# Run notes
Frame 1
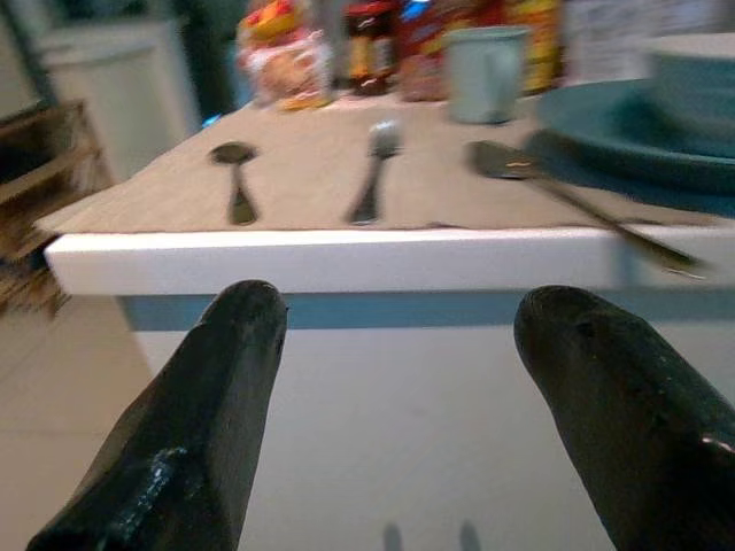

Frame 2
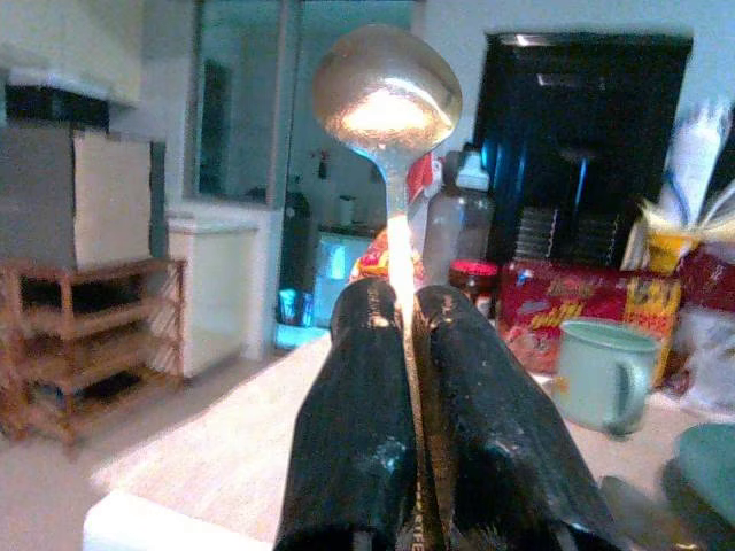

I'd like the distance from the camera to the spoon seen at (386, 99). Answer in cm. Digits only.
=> 12.7
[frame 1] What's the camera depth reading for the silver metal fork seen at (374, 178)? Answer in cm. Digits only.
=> 34.5
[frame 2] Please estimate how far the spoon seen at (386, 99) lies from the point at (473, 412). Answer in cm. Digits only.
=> 9.4
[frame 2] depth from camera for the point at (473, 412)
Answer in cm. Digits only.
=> 5.9
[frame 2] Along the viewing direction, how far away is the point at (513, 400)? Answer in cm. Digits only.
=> 6.1
